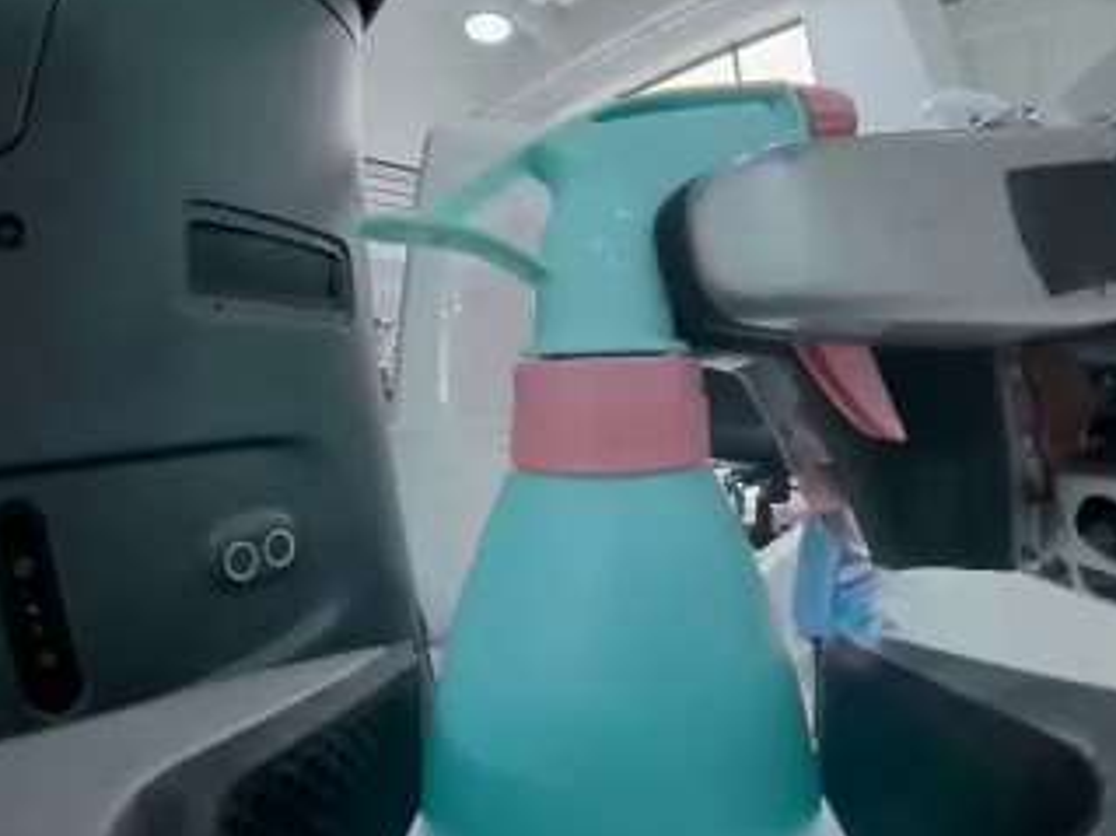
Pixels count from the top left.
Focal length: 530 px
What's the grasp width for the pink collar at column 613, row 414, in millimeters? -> 15 millimeters.
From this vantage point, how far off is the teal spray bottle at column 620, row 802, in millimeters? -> 60 millimeters.
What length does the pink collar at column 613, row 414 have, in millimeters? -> 28 millimeters.
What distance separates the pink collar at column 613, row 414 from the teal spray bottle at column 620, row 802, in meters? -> 0.053 meters.
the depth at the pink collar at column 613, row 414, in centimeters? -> 7.0 centimeters.
